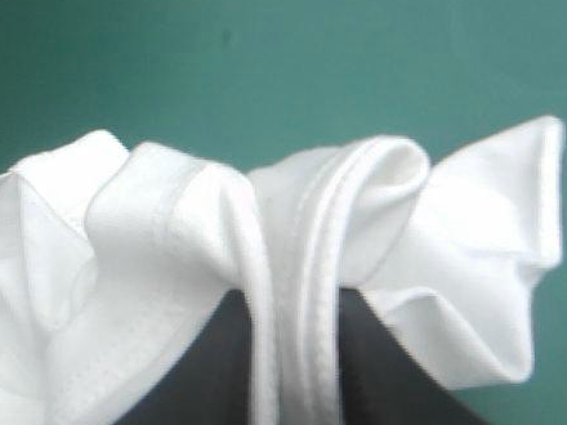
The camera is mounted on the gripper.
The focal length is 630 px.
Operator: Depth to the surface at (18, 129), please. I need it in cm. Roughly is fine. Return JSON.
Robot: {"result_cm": 21}
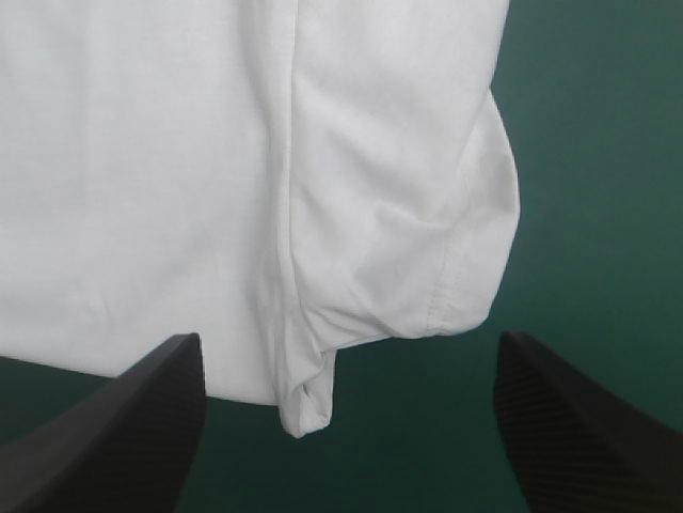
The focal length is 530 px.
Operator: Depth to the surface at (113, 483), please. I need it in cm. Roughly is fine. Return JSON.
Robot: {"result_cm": 8}
